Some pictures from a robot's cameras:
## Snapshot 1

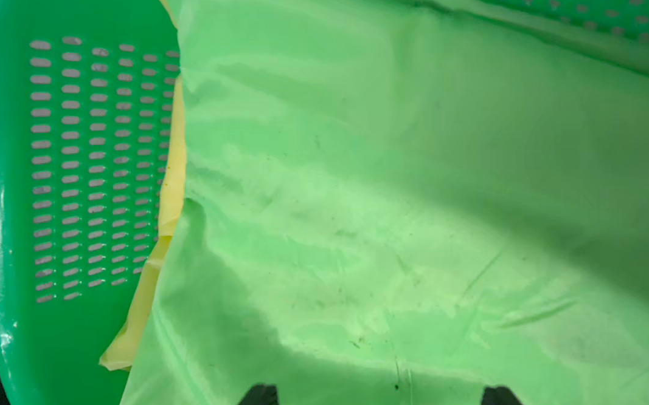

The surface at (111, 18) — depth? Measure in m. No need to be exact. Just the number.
0.20
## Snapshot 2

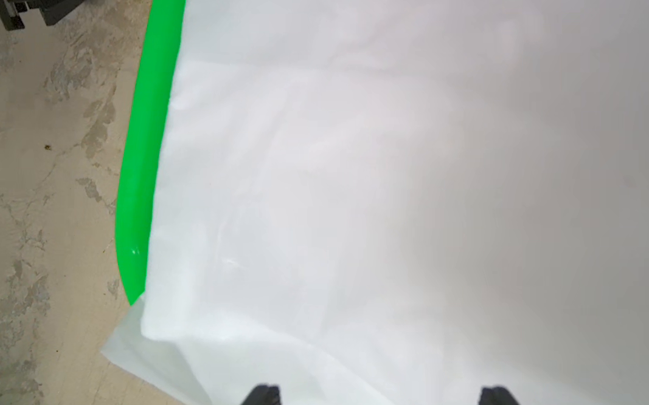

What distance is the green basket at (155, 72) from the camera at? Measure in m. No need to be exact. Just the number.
0.23
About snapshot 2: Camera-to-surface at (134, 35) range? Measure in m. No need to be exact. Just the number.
0.41
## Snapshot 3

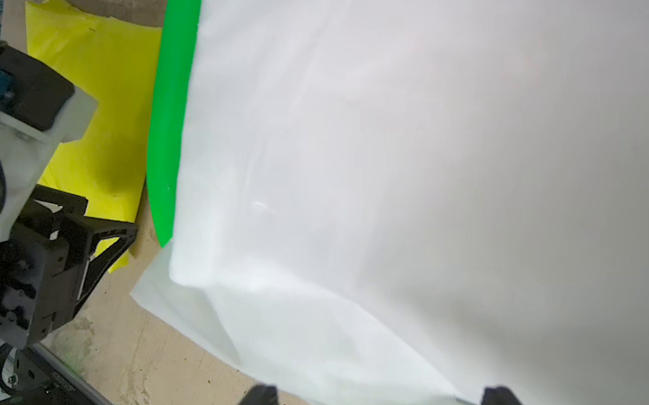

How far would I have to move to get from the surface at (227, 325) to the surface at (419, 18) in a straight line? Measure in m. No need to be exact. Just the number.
0.13
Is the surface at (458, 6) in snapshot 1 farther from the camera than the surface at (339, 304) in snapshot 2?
No.
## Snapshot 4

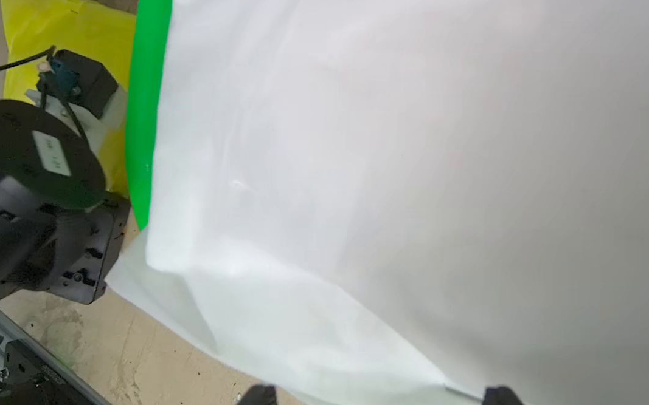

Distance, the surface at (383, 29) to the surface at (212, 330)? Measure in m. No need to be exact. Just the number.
0.12
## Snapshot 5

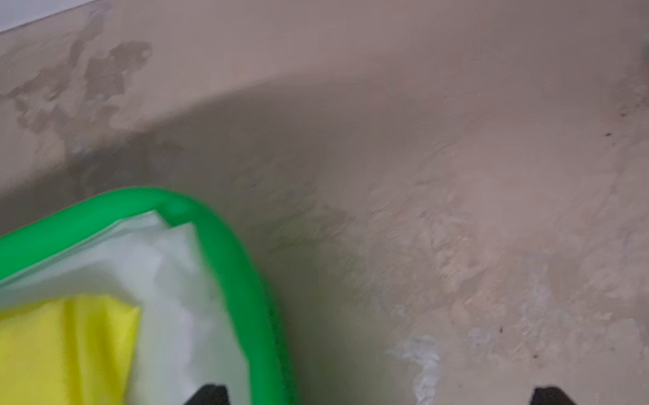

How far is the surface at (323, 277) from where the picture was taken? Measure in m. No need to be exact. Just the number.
0.27
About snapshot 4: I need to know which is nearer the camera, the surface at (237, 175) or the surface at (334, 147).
surface at (334, 147)
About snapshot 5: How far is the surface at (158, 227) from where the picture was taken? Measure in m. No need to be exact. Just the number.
0.19
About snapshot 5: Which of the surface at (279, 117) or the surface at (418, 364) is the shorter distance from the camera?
surface at (418, 364)
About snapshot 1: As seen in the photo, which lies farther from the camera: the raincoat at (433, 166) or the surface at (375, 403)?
surface at (375, 403)
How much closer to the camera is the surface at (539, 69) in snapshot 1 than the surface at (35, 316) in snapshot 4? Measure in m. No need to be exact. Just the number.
0.42
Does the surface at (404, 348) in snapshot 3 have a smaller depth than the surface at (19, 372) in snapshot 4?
Yes.
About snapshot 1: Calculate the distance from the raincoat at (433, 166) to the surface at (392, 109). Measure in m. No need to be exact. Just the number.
0.02
